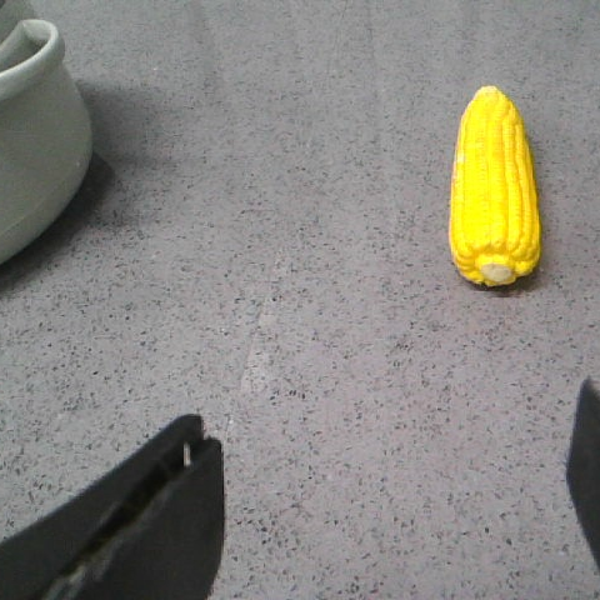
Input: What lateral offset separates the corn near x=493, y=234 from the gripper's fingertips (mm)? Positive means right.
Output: +56
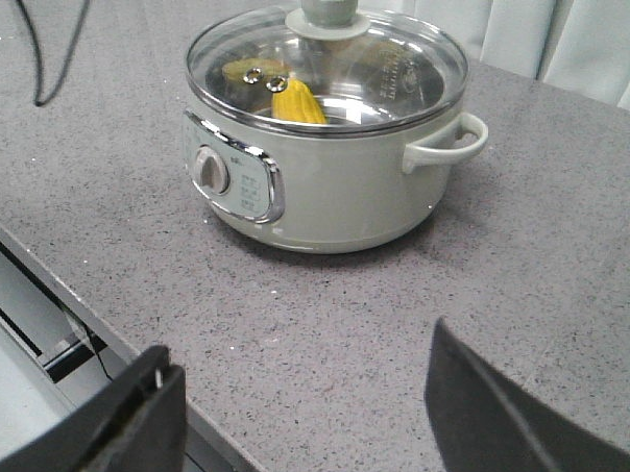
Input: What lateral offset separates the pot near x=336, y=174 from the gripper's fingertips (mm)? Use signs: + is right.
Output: +27
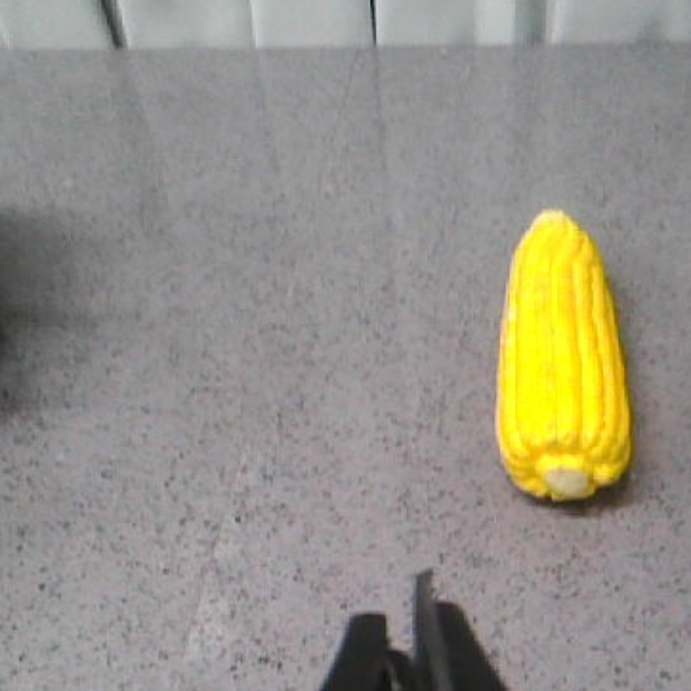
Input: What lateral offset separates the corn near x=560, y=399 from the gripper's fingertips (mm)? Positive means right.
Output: +59
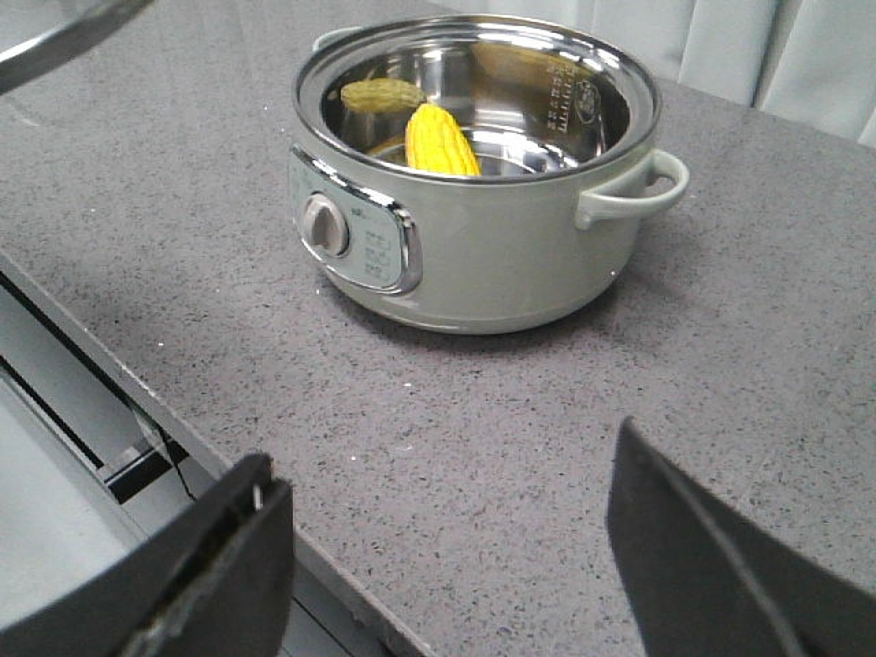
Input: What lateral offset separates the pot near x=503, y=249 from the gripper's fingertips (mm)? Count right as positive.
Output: +35
